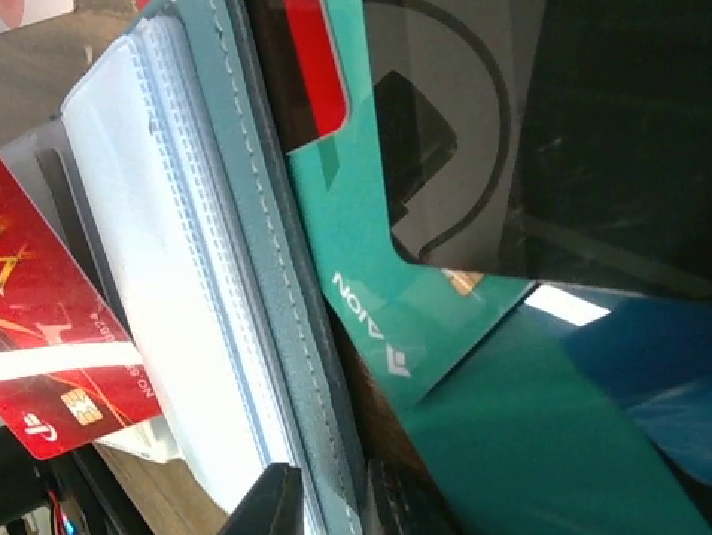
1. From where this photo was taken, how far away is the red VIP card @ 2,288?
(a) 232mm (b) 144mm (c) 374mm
b
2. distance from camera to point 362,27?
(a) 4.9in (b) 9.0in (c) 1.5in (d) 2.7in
d
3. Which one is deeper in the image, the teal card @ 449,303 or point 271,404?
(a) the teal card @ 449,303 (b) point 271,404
b
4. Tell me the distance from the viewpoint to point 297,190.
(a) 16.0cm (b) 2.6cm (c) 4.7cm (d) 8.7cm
d
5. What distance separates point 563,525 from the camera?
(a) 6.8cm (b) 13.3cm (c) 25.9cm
a
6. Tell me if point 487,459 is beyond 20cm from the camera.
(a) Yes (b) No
b
